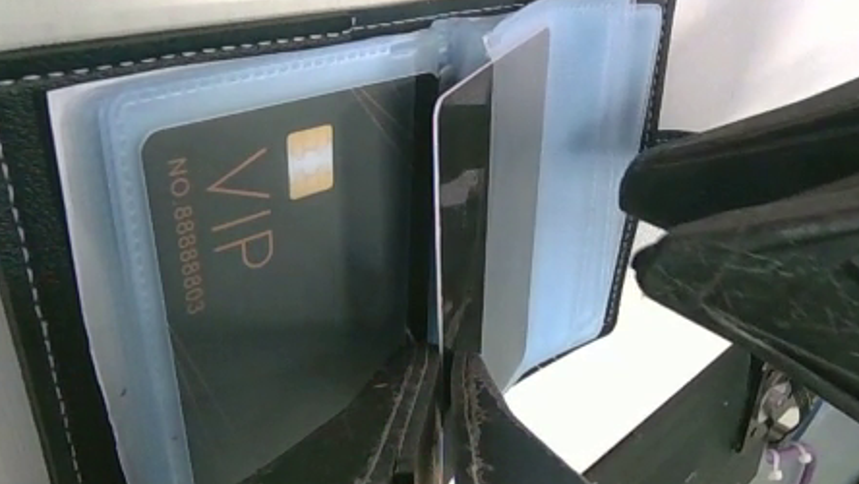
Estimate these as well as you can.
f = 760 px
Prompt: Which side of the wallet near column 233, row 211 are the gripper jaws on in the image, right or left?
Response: right

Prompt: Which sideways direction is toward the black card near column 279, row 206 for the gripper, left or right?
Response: left

